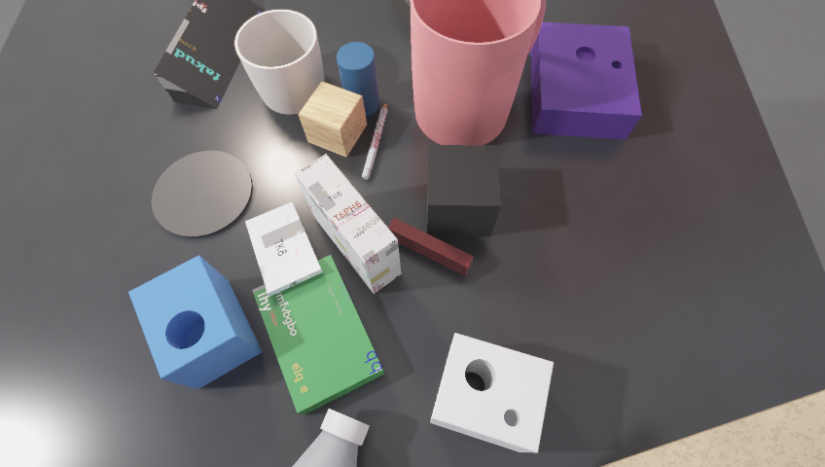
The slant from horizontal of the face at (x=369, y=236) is 0°.
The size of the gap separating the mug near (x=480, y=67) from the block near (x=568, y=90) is 0.011 meters.
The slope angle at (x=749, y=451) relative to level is 47°.
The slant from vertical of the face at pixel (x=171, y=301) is 90°.
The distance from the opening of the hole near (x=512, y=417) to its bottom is 0.013 meters.
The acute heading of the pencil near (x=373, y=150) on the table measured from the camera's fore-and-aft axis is 12°.
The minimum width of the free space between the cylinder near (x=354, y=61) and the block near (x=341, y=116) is 0.005 meters.
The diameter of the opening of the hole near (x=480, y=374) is 0.020 meters.
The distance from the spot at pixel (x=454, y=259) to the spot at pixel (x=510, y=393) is 0.114 meters.
